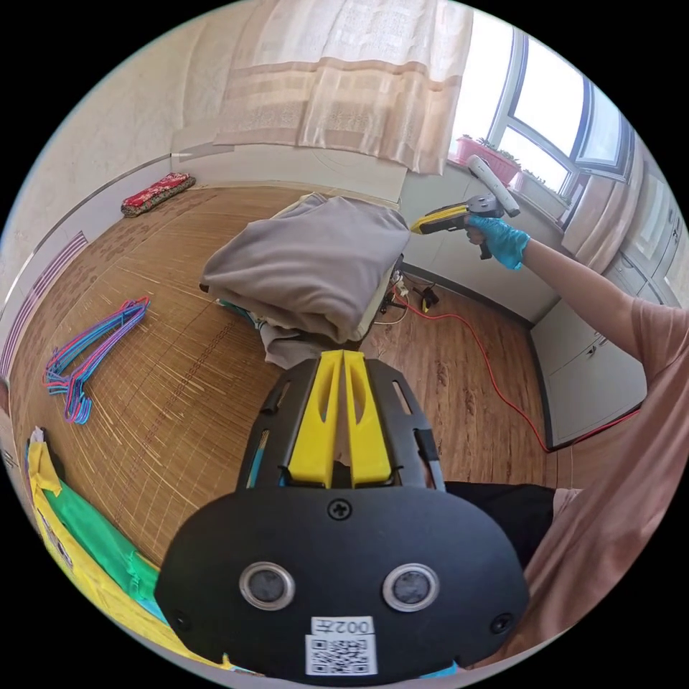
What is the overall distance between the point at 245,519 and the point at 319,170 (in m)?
1.480

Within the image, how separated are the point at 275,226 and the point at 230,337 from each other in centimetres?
22.5

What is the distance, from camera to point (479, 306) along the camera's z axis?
1542mm

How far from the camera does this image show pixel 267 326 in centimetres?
33.3

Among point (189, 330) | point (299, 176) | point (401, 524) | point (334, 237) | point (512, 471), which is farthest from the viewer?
point (299, 176)

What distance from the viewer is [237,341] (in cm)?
36.1

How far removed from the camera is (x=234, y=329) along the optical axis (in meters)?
0.375

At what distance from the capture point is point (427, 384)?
1.031m

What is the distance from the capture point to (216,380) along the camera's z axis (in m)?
0.309

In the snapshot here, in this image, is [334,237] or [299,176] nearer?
[334,237]

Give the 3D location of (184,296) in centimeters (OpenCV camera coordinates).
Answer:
(-41.9, -13.9, 40.6)

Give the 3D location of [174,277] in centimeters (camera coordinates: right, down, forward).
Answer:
(-51.3, -21.7, 44.2)

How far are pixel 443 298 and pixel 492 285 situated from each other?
47.9 centimetres

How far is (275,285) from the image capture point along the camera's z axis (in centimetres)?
23.2

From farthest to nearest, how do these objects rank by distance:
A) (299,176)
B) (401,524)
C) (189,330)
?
1. (299,176)
2. (189,330)
3. (401,524)

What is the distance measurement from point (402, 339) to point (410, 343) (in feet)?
0.163

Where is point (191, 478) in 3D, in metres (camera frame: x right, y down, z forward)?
(-0.230, 0.186, 0.209)

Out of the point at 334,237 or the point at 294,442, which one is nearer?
the point at 294,442

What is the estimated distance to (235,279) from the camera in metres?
0.233

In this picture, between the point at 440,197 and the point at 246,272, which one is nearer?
the point at 246,272

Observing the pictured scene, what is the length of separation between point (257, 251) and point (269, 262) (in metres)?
0.038

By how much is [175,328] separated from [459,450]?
1.178 metres

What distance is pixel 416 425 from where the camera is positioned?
0.075 m
